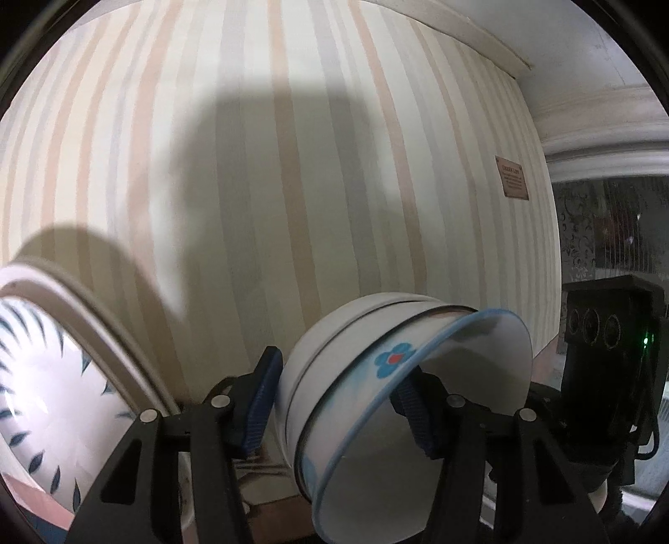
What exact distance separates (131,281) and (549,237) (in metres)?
0.49

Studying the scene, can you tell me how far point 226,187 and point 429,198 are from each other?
0.15 m

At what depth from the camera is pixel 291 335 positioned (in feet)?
0.50

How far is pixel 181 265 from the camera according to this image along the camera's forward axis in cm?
12.5

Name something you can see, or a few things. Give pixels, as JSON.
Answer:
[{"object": "plate", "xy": [50, 377]}]

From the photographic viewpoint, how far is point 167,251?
0.12 meters

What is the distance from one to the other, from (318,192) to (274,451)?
0.592ft

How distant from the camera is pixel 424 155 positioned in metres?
0.18

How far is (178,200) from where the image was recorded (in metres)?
0.12

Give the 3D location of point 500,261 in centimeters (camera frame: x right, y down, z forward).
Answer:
(17.6, -2.2, 23.1)

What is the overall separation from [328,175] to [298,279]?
0.07 metres

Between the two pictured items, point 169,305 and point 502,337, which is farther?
point 169,305

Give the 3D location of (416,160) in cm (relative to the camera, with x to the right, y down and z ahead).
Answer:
(6.5, -9.7, 18.0)

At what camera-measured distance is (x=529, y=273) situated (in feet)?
0.86

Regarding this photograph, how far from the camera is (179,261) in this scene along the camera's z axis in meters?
0.12

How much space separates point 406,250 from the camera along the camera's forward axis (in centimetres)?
18.0

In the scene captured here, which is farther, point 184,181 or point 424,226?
point 424,226

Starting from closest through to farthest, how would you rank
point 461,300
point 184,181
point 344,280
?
1. point 184,181
2. point 344,280
3. point 461,300
